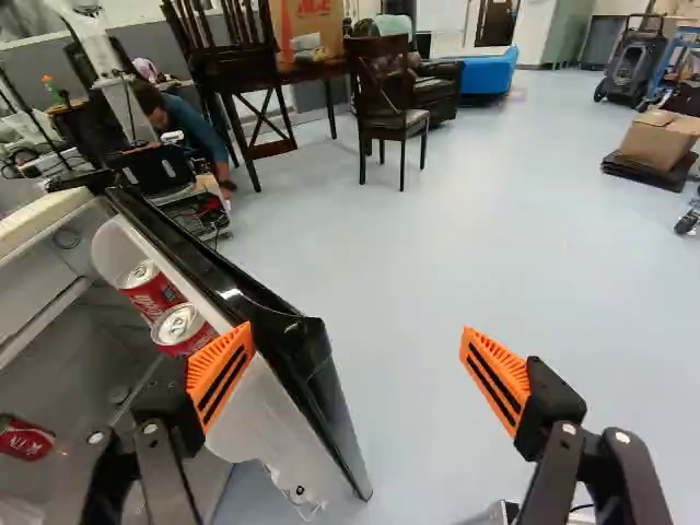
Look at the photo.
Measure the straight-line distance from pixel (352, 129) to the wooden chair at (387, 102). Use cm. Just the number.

181.9

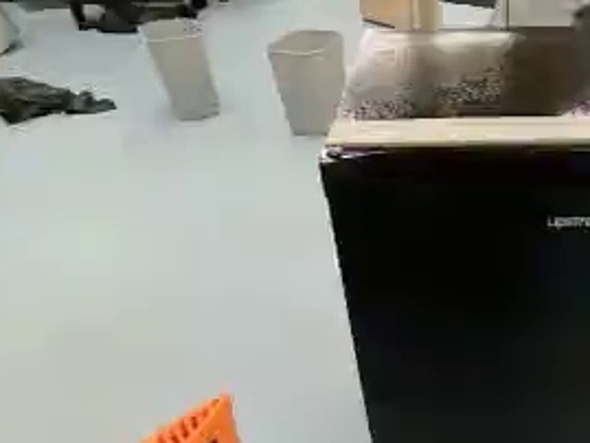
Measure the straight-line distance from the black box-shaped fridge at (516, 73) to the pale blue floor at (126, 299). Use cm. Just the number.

143.2

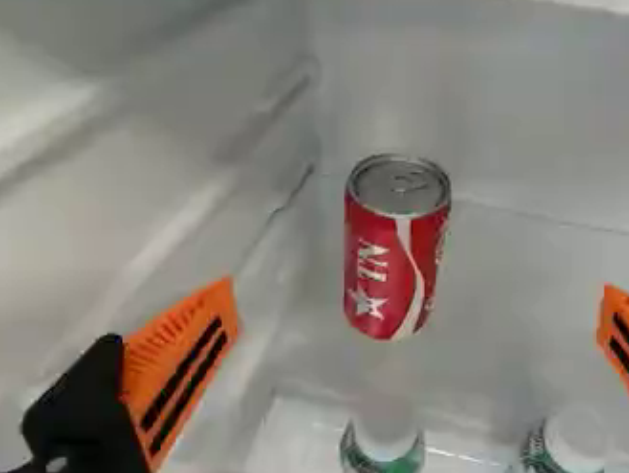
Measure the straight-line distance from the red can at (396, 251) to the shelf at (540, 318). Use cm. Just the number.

27.8

